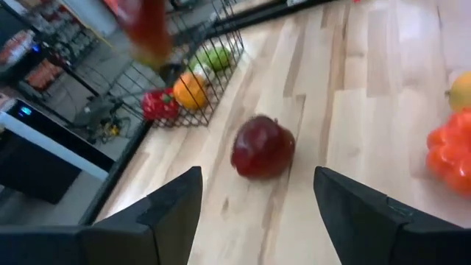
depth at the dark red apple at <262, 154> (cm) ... 28
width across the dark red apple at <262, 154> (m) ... 0.08
